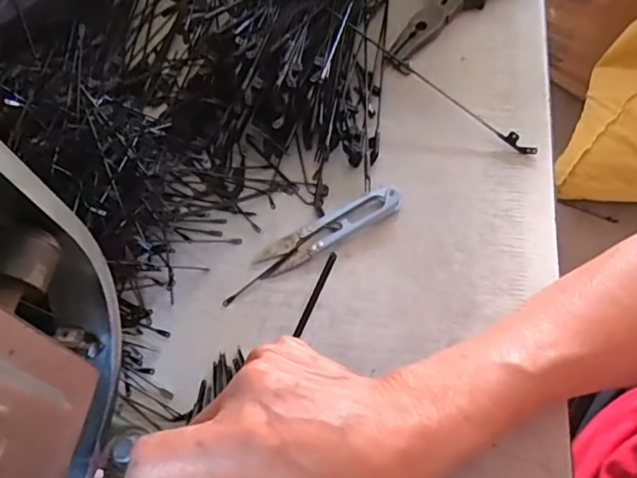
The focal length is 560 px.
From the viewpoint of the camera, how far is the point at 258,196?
377 mm

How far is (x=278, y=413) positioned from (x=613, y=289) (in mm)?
172

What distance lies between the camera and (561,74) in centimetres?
130.7

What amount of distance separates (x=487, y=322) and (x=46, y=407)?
0.25 meters

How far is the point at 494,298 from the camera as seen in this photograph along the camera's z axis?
335mm

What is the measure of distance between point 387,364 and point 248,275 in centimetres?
10.4

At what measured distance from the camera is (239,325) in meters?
0.34

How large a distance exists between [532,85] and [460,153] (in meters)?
0.08

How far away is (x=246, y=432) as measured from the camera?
0.21m

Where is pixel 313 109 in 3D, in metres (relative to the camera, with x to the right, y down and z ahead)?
(-0.003, -0.090, 0.386)

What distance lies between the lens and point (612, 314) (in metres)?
0.26

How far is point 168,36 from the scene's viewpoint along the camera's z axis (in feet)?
1.48

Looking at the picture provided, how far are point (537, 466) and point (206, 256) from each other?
0.23 m

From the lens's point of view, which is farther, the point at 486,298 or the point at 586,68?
the point at 586,68

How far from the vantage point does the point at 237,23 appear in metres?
0.40

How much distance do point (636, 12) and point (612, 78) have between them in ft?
0.42

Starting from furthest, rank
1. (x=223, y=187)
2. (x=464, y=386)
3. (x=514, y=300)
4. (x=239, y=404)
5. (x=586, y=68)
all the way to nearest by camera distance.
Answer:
(x=586, y=68) > (x=223, y=187) > (x=514, y=300) > (x=464, y=386) > (x=239, y=404)

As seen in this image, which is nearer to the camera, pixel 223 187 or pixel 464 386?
pixel 464 386

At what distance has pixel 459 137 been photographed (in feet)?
1.28

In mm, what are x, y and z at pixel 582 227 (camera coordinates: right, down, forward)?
(555, -25, 1176)

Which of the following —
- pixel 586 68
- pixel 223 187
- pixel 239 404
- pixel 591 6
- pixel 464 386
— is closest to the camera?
pixel 239 404

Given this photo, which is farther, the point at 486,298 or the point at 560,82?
the point at 560,82

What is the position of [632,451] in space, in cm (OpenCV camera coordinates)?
(19.1, 13.0, 34.1)
